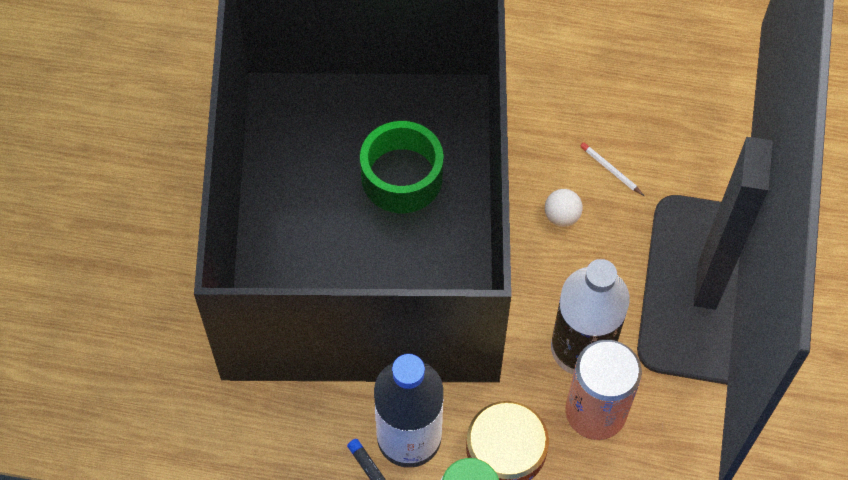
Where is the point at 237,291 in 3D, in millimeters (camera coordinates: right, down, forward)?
(-176, 49, 1395)

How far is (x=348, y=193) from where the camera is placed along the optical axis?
169.2 cm

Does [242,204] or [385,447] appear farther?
[242,204]

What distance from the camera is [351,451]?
5.066 feet

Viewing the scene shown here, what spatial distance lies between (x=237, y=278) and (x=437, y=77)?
348mm

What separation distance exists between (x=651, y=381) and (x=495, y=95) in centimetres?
35.1

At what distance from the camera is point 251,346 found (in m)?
1.505

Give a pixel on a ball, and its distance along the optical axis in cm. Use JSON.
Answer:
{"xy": [563, 207], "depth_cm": 164.2}

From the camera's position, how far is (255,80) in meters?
1.761

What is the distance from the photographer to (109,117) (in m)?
1.740

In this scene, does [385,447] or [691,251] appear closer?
[385,447]

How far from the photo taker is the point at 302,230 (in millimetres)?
1670

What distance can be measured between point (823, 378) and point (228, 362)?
638 millimetres

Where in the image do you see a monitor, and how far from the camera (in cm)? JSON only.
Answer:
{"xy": [752, 233], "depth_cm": 144.8}

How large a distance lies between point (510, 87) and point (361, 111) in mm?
181

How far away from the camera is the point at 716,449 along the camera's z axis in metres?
1.557

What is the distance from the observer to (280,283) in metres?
1.639

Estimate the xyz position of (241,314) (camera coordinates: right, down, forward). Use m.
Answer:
(-0.177, 0.072, 1.435)
